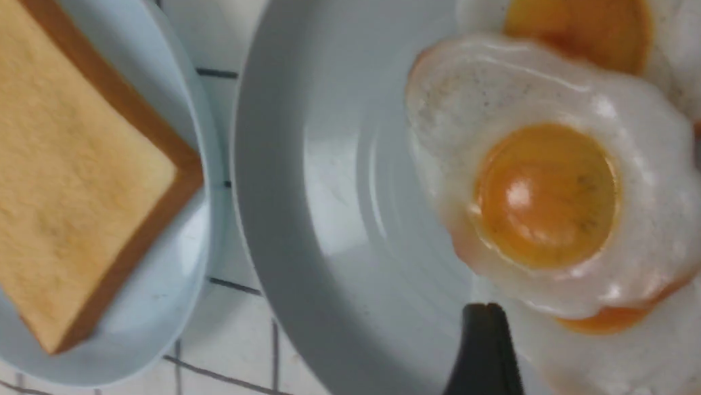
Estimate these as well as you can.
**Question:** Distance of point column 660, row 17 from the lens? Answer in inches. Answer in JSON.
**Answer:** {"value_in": 6.1}

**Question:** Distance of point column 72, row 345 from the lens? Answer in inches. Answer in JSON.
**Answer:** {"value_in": 11.2}

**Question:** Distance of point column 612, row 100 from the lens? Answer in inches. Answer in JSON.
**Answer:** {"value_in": 6.0}

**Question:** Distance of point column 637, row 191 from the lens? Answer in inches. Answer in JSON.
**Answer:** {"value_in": 6.0}

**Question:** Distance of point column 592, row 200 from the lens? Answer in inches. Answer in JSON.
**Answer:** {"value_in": 6.2}

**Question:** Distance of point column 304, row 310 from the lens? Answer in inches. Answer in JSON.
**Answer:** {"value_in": 8.7}

